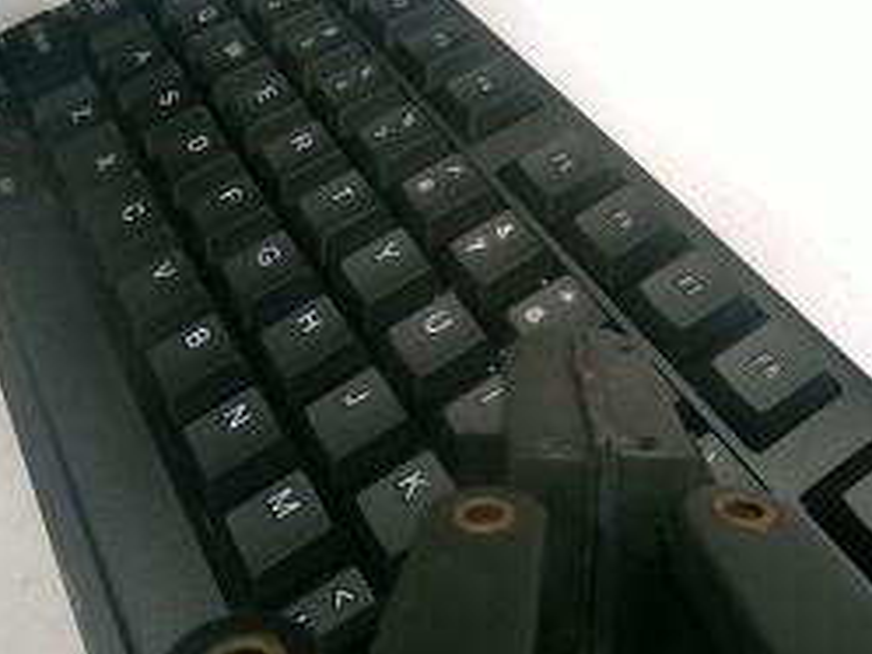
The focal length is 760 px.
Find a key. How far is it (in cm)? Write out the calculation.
Location: (239, 445)
Endpoints: (201, 470), (275, 424)
Apparent span = √((275 - 201)² + (470 - 424)²) = 87 px
Physical span ≈ 1.4 cm
Depth = focal length × physical span / apparent span = 760 × 1.4 / 87 = 12.2 cm
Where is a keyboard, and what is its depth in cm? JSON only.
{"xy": [285, 201], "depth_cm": 15.6}
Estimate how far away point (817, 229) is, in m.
0.165
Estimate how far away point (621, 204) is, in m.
0.144
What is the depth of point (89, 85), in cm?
17.8
